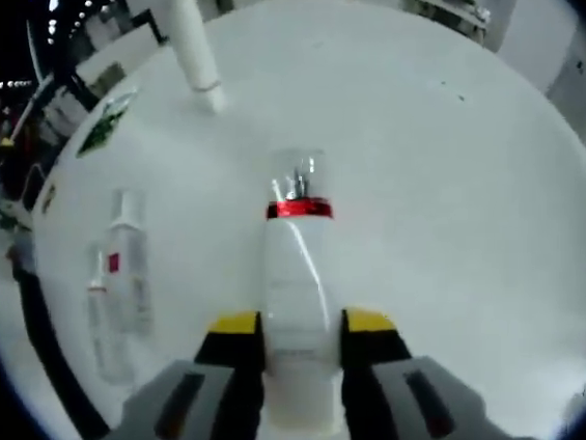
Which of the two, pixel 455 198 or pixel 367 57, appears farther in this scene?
pixel 367 57

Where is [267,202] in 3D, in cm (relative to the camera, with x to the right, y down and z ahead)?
(-1.9, -1.3, 16.0)

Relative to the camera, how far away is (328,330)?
0.276 ft

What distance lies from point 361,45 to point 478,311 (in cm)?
38.9

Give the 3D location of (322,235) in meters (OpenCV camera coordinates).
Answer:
(0.013, 0.007, 0.100)

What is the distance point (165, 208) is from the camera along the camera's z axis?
16.8cm

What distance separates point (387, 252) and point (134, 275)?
0.184 m

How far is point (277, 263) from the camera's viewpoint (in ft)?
0.318

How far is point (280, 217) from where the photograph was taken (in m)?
0.104

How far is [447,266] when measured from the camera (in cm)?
12.8

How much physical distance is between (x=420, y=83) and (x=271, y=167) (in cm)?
23.4

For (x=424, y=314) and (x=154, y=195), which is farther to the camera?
(x=154, y=195)

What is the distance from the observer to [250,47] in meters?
0.277

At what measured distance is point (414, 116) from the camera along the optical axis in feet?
0.602

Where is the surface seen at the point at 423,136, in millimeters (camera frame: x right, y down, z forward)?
(127, -81, 173)

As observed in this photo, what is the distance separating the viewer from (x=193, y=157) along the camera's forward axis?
7.34 inches

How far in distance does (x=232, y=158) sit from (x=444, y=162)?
0.193 metres

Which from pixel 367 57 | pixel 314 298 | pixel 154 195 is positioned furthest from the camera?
pixel 367 57

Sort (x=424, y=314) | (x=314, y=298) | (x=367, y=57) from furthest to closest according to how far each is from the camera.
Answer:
1. (x=367, y=57)
2. (x=424, y=314)
3. (x=314, y=298)

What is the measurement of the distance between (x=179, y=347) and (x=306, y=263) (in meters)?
0.121

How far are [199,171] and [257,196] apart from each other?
64 mm

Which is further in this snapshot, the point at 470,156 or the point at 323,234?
the point at 470,156

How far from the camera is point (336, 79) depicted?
0.701ft
